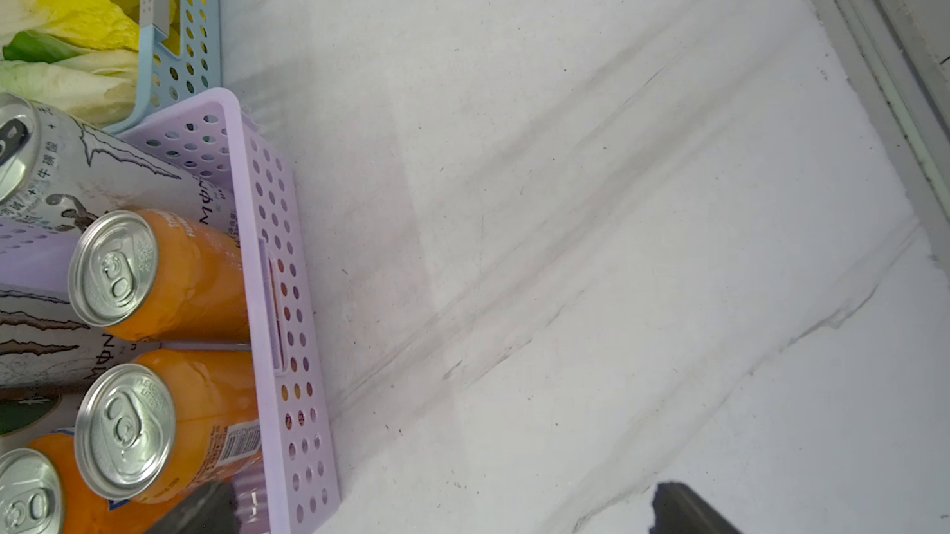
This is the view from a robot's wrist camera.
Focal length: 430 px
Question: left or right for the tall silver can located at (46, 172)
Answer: Left

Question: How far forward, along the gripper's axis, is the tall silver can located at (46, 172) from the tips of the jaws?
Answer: About 132 millimeters

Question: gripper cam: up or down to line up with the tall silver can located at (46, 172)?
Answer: Up

